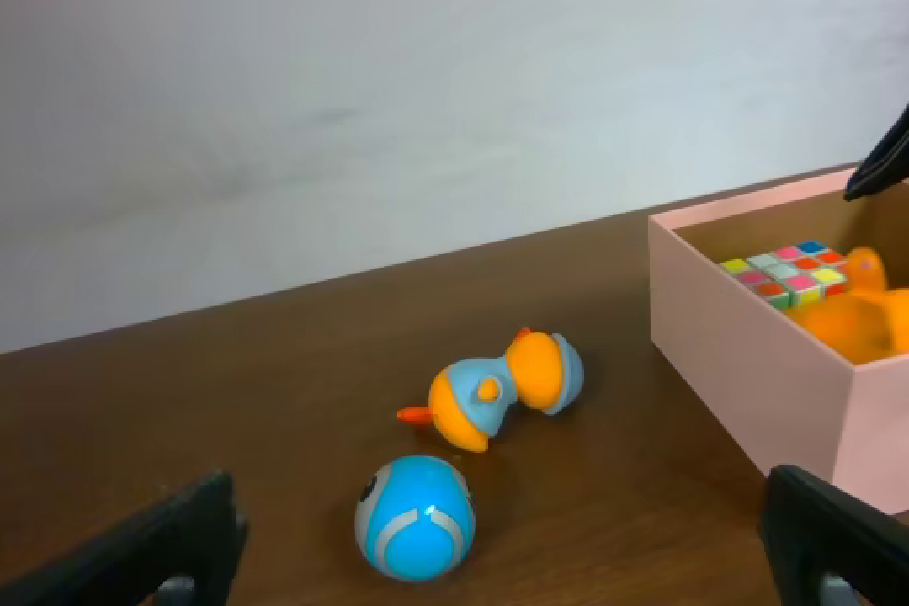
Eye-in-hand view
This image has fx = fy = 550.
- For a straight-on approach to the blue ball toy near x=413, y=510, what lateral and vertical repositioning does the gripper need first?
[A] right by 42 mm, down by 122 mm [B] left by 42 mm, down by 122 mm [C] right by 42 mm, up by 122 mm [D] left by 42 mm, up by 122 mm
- [B] left by 42 mm, down by 122 mm
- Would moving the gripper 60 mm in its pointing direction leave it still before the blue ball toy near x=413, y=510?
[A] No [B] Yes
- [B] Yes
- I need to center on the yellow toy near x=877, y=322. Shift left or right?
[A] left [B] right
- [B] right
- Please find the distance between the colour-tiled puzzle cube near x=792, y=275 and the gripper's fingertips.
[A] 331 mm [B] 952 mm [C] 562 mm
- [A] 331 mm
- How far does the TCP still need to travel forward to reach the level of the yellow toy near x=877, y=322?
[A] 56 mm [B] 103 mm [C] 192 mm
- [C] 192 mm
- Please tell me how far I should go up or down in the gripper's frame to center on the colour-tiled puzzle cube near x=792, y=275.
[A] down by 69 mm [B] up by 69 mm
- [A] down by 69 mm
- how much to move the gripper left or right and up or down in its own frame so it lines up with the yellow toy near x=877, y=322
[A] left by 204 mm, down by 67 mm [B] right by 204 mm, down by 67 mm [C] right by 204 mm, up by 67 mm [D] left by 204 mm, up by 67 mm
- [B] right by 204 mm, down by 67 mm
